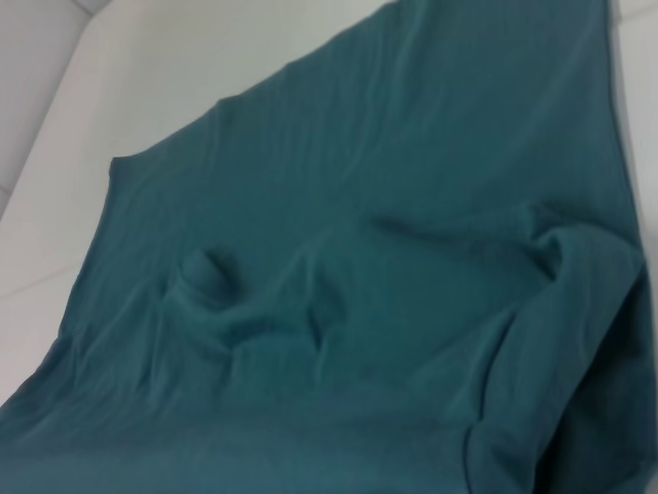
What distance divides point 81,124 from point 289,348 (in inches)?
25.40

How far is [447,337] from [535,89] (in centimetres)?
15.1

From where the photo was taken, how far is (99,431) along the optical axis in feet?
1.55

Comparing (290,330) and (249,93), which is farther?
(249,93)

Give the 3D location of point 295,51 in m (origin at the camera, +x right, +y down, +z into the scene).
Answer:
(-0.036, -0.179, 0.566)

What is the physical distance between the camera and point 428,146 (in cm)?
38.8

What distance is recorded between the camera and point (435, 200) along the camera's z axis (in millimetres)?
361

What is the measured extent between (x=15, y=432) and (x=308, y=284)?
333 mm

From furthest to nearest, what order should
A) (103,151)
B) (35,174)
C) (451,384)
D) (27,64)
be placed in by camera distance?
(27,64), (35,174), (103,151), (451,384)

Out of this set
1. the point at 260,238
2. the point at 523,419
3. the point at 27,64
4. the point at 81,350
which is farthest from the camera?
the point at 27,64

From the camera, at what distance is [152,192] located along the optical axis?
24.52 inches

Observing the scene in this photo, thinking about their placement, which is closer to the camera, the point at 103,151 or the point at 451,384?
the point at 451,384

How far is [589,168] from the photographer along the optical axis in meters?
0.30

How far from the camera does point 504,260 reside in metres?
0.31

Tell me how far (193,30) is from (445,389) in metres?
0.62

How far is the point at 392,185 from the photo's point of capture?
0.39 m

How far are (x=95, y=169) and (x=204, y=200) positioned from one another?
288 mm

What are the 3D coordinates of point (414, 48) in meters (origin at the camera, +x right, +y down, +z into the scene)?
(0.057, -0.144, 0.448)

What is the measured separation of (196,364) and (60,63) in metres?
0.85

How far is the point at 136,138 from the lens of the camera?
72.4 cm

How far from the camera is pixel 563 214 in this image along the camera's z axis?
0.984 feet

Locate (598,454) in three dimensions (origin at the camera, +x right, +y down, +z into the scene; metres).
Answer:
(0.102, 0.079, 0.243)

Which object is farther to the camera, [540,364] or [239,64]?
[239,64]
